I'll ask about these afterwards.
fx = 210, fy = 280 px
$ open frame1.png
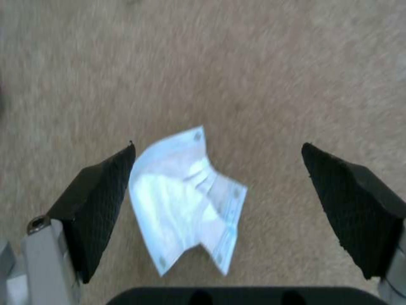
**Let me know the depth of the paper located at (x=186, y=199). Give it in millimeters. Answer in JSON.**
{"estimate_mm": 201}

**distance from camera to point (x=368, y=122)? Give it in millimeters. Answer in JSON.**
{"estimate_mm": 220}

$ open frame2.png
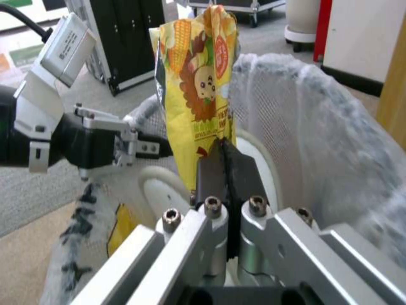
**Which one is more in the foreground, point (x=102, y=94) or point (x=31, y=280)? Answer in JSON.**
{"estimate": "point (x=31, y=280)"}

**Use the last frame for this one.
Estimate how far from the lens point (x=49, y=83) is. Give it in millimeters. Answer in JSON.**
{"estimate_mm": 143}

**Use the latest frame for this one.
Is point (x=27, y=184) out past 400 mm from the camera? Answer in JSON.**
{"estimate": true}

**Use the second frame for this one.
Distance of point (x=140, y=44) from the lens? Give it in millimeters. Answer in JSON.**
{"estimate_mm": 1236}

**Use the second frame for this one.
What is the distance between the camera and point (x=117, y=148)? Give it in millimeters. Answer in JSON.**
{"estimate_mm": 173}

